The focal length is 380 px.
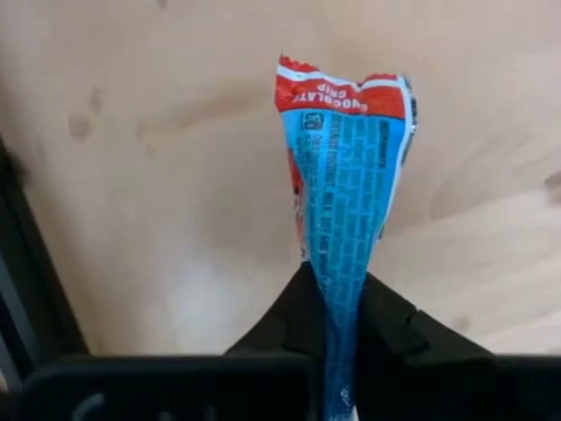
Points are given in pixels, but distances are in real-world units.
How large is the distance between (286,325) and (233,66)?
4.24 inches

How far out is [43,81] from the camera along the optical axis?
0.151 m

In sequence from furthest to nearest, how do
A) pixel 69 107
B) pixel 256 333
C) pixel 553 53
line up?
pixel 69 107 > pixel 553 53 > pixel 256 333

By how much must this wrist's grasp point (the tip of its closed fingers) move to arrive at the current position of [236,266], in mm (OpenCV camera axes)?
(-31, 3, 42)

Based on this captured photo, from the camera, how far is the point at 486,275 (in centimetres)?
14.1

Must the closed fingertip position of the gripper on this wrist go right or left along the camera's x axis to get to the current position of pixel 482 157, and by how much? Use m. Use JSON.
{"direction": "right", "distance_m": 0.061}

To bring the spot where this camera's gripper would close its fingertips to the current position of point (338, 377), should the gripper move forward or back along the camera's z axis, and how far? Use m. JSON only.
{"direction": "back", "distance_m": 0.026}

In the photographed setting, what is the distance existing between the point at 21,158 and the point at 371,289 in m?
0.148

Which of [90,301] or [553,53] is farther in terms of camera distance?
[90,301]

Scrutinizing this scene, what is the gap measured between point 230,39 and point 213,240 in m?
0.077

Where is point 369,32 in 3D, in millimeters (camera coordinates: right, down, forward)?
(32, -65, 136)

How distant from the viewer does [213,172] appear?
0.487 ft

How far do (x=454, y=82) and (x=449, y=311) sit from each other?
8.6cm

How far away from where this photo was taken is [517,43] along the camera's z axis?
0.131 m

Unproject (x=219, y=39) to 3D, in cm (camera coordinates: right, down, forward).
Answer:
(-2.3, -6.4, 14.2)

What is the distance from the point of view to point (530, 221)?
0.136 meters

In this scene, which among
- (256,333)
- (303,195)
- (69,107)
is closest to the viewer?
(256,333)

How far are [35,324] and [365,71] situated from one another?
0.513 ft

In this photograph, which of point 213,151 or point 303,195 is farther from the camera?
point 213,151

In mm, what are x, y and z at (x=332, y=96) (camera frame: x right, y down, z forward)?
(12, -26, 85)

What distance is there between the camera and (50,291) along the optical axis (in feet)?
0.505

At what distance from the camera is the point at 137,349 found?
0.159m

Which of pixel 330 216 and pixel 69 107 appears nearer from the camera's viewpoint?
pixel 330 216

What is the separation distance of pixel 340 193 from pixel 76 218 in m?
0.121

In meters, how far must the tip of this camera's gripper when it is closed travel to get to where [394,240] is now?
0.046

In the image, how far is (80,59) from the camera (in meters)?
0.148

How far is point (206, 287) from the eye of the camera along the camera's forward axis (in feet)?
0.503
